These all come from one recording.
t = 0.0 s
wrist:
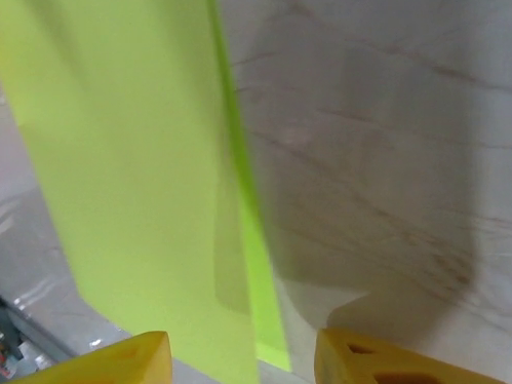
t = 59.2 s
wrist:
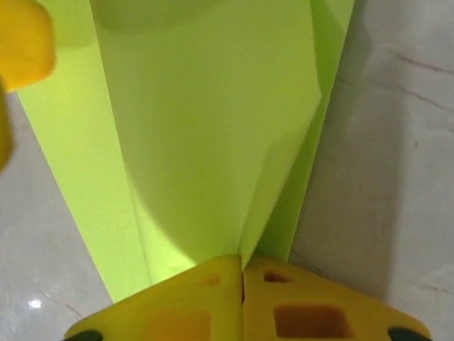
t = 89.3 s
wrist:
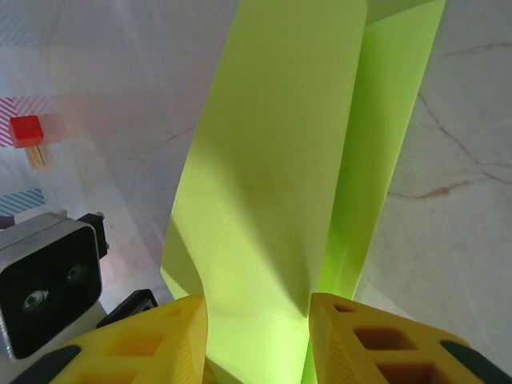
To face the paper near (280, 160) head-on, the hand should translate one centimetre right and four centimetres up.
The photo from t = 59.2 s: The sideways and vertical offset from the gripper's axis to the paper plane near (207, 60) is one centimetre left and four centimetres up.
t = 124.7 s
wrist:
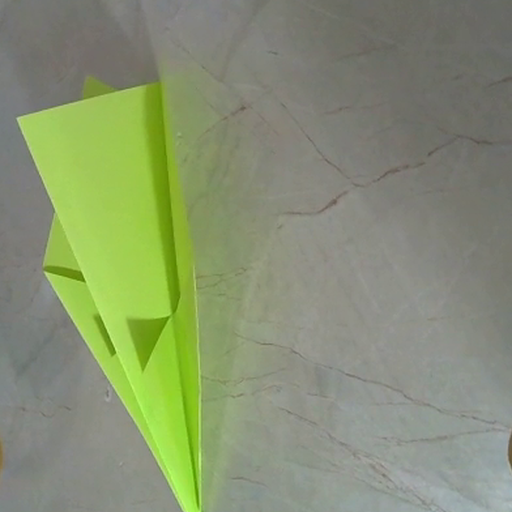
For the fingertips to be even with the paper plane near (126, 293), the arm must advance ten centimetres.
